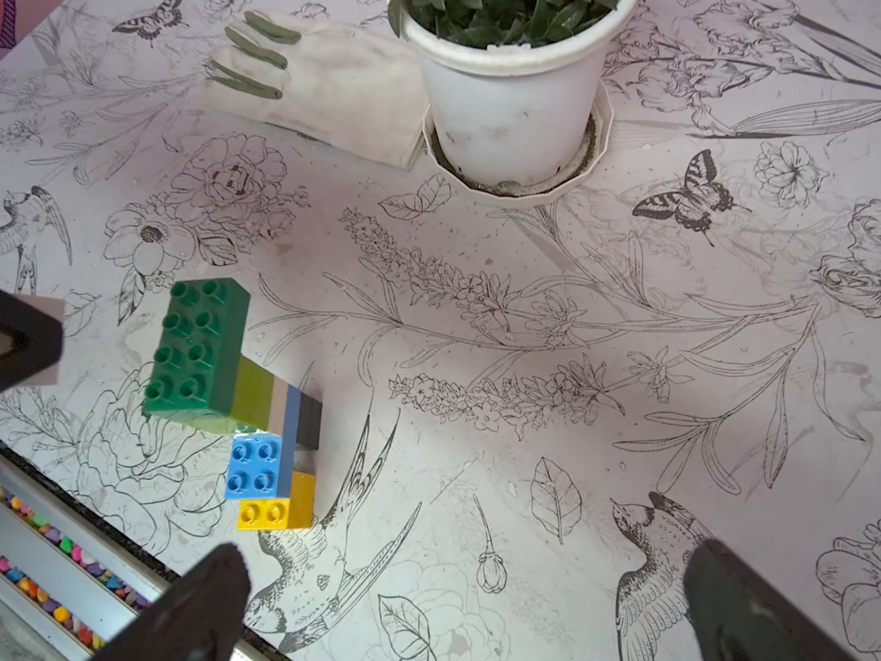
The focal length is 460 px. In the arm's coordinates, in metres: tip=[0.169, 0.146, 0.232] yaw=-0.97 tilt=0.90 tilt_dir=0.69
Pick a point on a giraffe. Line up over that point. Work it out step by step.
Giraffe: pixel (247, 403)
Going straight down, the gripper lands at: (506, 548)
Offset right in the picture ≈ -0.131 m
Offset up in the picture ≈ 0.064 m
Picture right, in the arm's axes = (cos(yaw), sin(yaw)) = (cos(-0.97), sin(-0.97)) = (0.565, -0.825)
Picture up, in the arm's axes = (-sin(yaw), cos(yaw)) = (0.825, 0.565)
Move = offset right × picture right + offset up × picture up = -0.131 × (0.565, -0.825) + 0.064 × (0.825, 0.565) = (-0.021, 0.144) m
Target = tip + move = (0.169, 0.146) + (-0.021, 0.144) = (0.148, 0.290) m
Distance to move = √((-0.021)² + 0.144²) = 0.146 m
Lined up already (within 0.02 m)? 0.146 ≥ 0.02, so no
